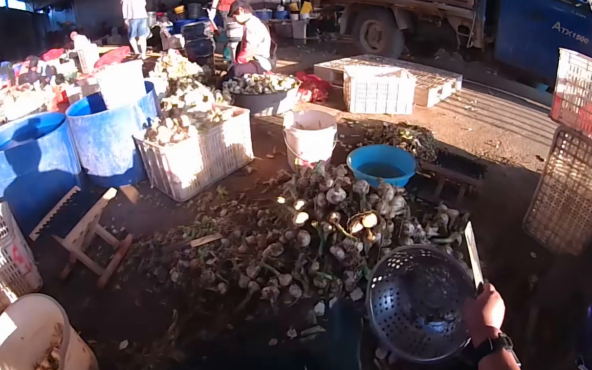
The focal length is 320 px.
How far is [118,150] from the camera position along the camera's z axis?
1507mm

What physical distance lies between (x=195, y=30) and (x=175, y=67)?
972 mm

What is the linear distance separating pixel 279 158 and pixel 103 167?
101.9 cm

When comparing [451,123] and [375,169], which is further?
[451,123]

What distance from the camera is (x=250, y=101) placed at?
2290 millimetres

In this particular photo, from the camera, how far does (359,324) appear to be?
0.78 metres

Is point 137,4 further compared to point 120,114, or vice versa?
point 137,4

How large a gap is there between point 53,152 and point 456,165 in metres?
1.96

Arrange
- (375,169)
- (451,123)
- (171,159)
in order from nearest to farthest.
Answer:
(171,159), (375,169), (451,123)

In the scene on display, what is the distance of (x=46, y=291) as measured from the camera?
0.96m

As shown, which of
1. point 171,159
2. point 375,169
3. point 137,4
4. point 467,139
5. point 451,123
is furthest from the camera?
point 137,4

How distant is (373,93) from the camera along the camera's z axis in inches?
92.34

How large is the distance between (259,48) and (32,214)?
246.6cm

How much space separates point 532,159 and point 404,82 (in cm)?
119.6

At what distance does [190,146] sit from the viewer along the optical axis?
1392 millimetres

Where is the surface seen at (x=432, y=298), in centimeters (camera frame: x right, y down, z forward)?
(32.7, 26.9, 66.6)

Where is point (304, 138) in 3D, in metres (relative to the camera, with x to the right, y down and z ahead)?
(0.045, -0.230, 1.548)

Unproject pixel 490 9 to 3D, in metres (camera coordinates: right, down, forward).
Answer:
(1.993, -1.712, 2.352)

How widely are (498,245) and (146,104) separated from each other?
1.83m

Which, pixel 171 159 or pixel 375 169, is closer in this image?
pixel 171 159

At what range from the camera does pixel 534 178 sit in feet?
5.16

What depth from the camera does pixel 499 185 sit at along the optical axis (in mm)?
1514

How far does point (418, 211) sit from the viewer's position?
1.36 meters
